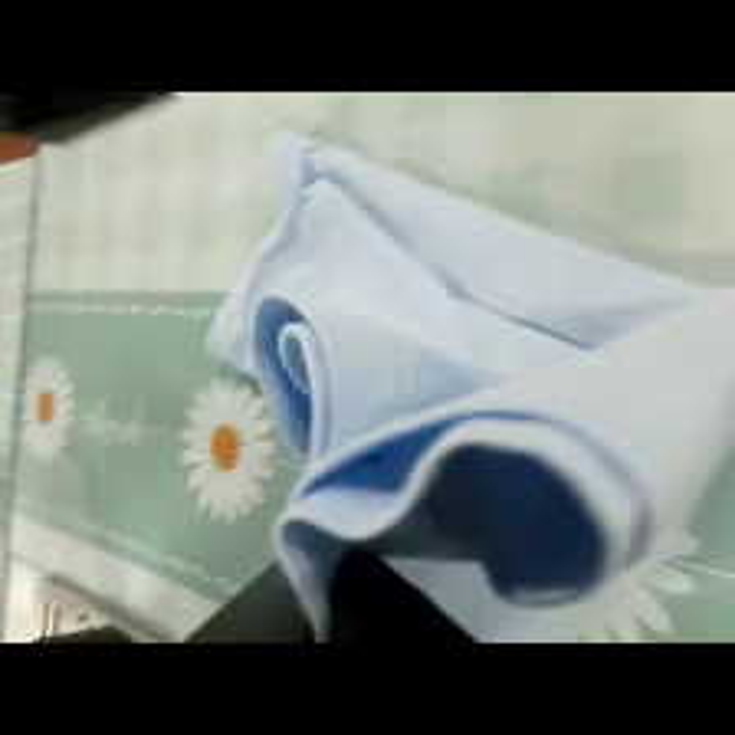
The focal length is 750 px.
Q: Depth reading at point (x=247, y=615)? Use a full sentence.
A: The distance from the camera to point (x=247, y=615) is 14.7 cm.
